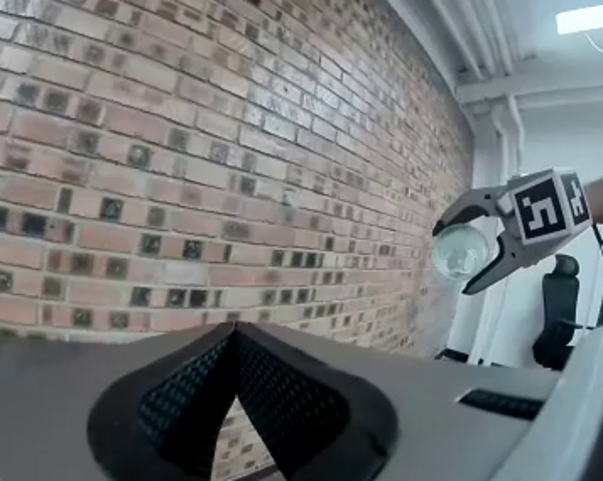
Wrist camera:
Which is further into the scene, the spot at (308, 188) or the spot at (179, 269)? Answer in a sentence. For the spot at (308, 188) versus the spot at (179, 269), the deeper object is the spot at (308, 188).
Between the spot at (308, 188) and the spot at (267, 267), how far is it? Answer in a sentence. The actual distance between the spot at (267, 267) and the spot at (308, 188) is close to 267 millimeters.
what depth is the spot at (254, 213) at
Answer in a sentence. Measured from the camera, the spot at (254, 213) is 647 millimeters away.
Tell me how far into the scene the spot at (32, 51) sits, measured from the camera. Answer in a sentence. The spot at (32, 51) is at a depth of 216 millimeters.
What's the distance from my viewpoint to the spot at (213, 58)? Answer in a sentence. From the viewpoint of this photo, the spot at (213, 58) is 480 millimeters away.
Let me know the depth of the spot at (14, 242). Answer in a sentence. Seen from the camera, the spot at (14, 242) lies at a depth of 283 millimeters.
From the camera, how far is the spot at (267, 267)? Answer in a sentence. Seen from the camera, the spot at (267, 267) lies at a depth of 713 millimeters.
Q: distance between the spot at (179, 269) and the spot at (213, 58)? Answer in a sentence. The spot at (213, 58) lies at a distance from the spot at (179, 269) of about 512 millimeters.
